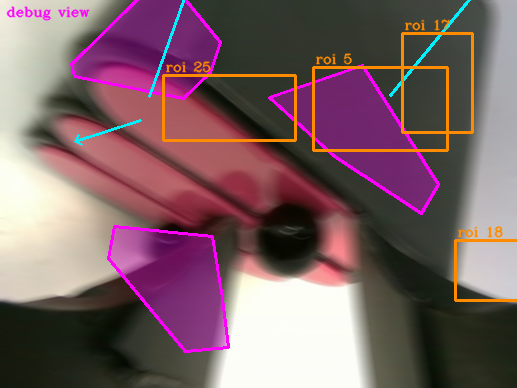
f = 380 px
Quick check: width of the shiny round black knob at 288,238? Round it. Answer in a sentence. To fit around the shiny round black knob at 288,238, the fingers should spread 3 centimetres.
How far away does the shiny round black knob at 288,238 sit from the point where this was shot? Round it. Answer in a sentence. The shiny round black knob at 288,238 has a depth from the camera of 14 centimetres.
